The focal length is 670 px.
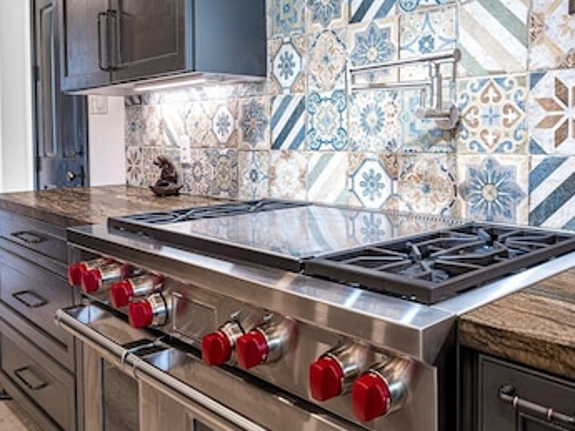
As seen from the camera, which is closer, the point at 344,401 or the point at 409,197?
the point at 344,401

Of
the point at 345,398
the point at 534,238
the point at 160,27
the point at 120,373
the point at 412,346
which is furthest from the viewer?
the point at 160,27

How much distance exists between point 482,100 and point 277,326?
33.1 inches

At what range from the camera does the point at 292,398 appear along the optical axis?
113cm

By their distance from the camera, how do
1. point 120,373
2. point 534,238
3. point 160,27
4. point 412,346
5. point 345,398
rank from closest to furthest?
1. point 412,346
2. point 345,398
3. point 534,238
4. point 120,373
5. point 160,27

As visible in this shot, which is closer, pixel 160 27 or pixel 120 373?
pixel 120 373

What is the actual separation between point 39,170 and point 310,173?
2.89 m

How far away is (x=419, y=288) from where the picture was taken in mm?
953

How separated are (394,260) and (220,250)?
0.39 meters

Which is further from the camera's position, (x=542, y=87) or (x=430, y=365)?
(x=542, y=87)

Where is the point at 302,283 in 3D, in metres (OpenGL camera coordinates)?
(0.03, -0.11, -1.11)

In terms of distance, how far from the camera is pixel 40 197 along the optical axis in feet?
8.94

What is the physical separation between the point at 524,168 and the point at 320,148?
74 centimetres

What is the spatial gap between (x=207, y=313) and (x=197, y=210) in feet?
2.39

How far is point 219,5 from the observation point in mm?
2185

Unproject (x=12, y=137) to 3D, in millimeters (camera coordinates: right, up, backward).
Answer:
(-1795, 504, -4591)

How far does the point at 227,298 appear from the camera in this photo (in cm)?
127

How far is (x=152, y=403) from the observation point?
1.52 meters

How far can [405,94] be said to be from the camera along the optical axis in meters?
1.81

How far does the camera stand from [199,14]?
7.03 ft

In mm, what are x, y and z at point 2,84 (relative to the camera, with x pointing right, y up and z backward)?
(-1831, 841, -4551)

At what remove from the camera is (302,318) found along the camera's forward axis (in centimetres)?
104

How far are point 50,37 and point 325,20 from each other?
2.74 m
